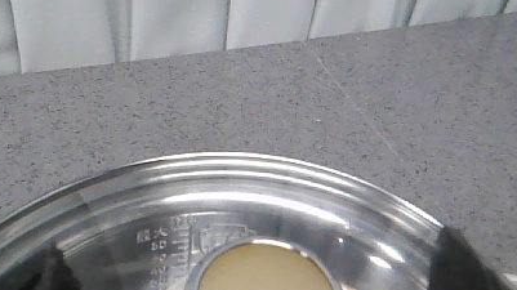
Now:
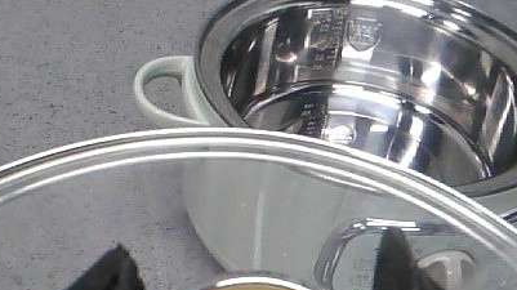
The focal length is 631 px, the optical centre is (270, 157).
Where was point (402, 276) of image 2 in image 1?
on the gripper
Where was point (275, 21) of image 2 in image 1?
hidden
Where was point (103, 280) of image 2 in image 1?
on the gripper
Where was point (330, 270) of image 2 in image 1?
out of view
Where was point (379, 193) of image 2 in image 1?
out of view
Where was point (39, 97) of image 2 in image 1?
out of view
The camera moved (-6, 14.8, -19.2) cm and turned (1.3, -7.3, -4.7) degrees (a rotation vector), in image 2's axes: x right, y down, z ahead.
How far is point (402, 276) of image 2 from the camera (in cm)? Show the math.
Match in image 1: it moves with the camera, so can't triangulate
Depth ≈ 11.1 cm
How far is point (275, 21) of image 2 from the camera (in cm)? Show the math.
Match in image 1: hidden, so can't triangulate
Depth ≈ 44.9 cm
